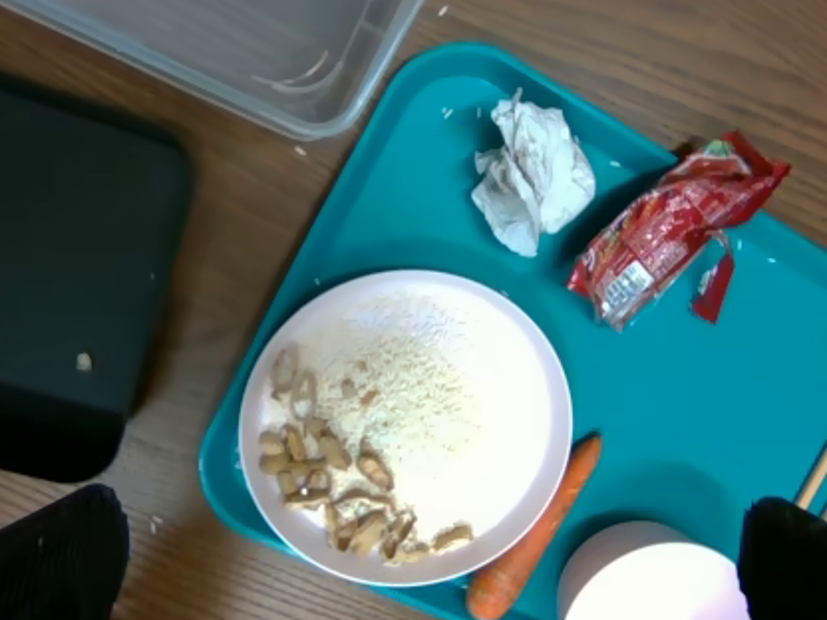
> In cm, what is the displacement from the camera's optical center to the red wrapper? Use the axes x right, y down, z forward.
(15.0, -5.5, 35.3)
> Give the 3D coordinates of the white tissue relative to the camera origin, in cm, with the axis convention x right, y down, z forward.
(5.0, -5.1, 32.7)
